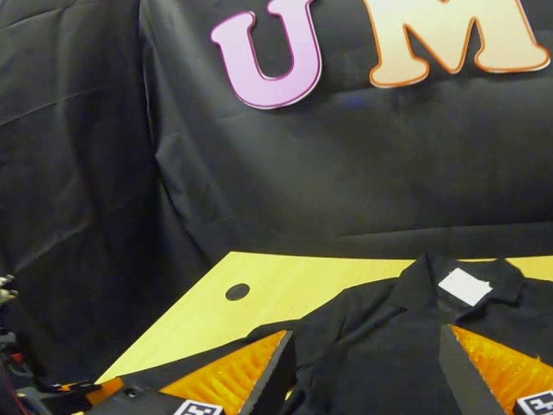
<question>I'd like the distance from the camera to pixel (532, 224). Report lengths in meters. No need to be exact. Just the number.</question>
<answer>0.49</answer>
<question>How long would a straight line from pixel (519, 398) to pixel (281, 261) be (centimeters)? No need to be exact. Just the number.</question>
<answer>60</answer>
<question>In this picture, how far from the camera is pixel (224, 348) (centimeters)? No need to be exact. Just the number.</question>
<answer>42</answer>
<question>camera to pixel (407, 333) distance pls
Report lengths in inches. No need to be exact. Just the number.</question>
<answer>13</answer>
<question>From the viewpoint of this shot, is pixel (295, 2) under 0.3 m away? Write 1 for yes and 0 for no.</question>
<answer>0</answer>
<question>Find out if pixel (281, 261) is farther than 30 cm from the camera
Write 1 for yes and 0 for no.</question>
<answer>1</answer>
